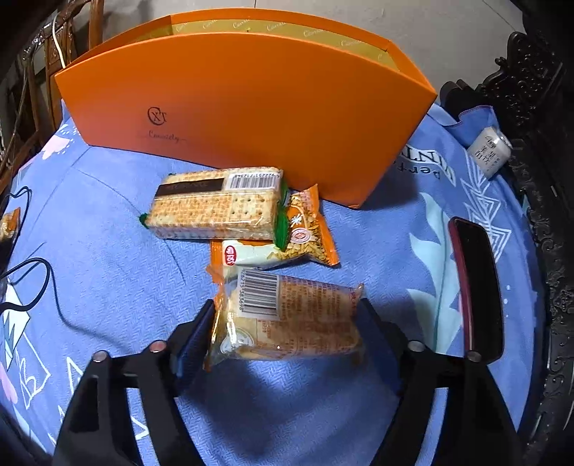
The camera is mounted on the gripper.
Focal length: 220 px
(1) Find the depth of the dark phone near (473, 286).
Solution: Approximately 6.1 in.
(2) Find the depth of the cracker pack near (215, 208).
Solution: Approximately 5.0 in.
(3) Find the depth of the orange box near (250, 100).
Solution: Approximately 4.2 in.
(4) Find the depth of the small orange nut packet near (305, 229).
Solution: Approximately 5.6 in.
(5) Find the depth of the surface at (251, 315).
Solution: Approximately 3.9 in.
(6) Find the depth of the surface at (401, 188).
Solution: Approximately 7.7 in.
